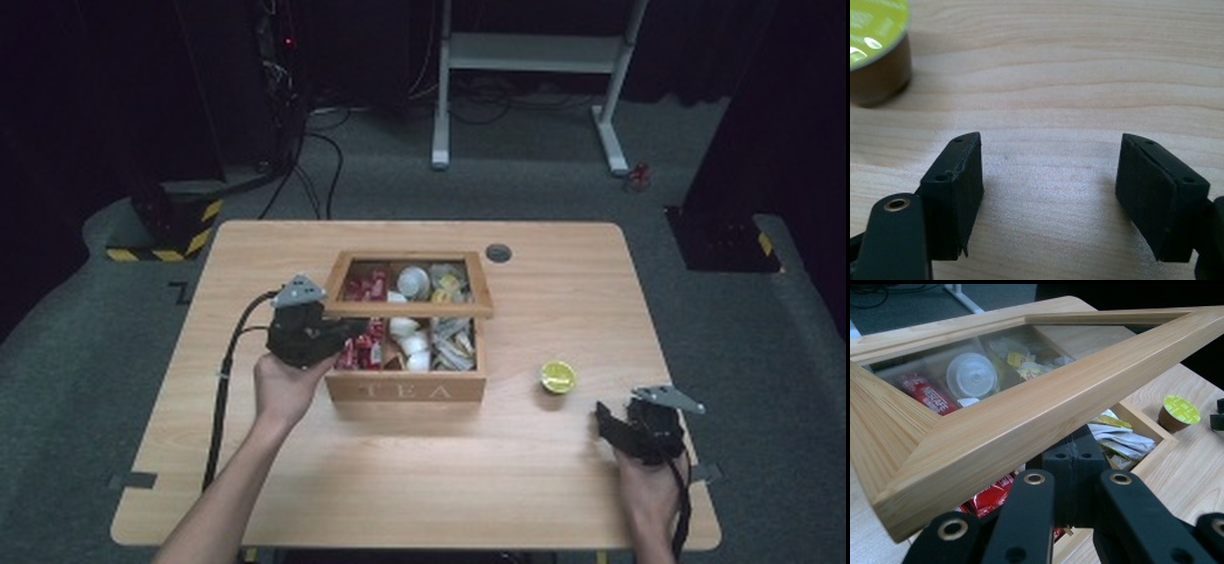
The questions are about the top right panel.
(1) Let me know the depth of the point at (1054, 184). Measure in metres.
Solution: Approximately 0.110 m.
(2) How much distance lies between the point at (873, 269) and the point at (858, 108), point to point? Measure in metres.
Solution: Approximately 0.106 m.
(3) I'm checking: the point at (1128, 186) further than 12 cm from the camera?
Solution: Nope.
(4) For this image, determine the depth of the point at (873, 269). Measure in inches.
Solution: Approximately 1.8 in.
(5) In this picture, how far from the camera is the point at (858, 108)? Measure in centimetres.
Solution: Approximately 12.7 cm.
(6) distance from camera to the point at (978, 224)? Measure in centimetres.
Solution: Approximately 10.1 cm.
